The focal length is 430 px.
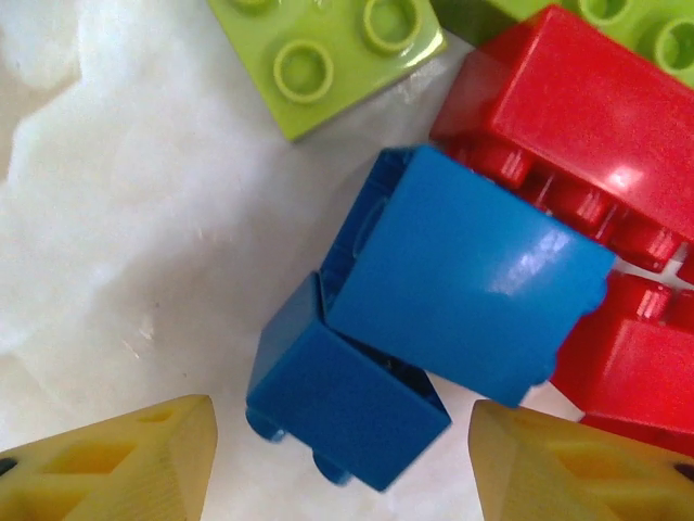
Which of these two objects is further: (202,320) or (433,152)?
(202,320)

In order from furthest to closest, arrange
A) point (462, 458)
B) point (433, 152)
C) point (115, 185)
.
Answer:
point (462, 458) > point (115, 185) > point (433, 152)

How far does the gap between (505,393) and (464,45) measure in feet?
0.230

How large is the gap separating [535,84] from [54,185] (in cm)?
9.3

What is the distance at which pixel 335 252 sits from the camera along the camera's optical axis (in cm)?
9.4

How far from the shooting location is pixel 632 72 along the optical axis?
0.205 feet

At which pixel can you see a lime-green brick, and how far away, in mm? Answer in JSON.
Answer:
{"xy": [325, 49], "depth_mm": 69}

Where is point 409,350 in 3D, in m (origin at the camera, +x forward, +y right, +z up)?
(0.070, 0.011, -0.014)

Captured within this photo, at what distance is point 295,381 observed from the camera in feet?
0.231

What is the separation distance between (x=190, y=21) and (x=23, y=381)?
8.9 centimetres

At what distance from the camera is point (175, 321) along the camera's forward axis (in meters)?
0.099

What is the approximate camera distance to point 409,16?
0.226 ft

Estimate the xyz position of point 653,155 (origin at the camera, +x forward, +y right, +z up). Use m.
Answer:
(0.066, 0.049, 0.017)

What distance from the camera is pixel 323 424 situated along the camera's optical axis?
0.239 feet

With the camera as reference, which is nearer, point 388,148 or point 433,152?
point 433,152

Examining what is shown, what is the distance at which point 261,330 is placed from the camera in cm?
10.1

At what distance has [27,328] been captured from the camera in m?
0.096

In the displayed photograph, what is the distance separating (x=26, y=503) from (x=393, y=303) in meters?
0.059
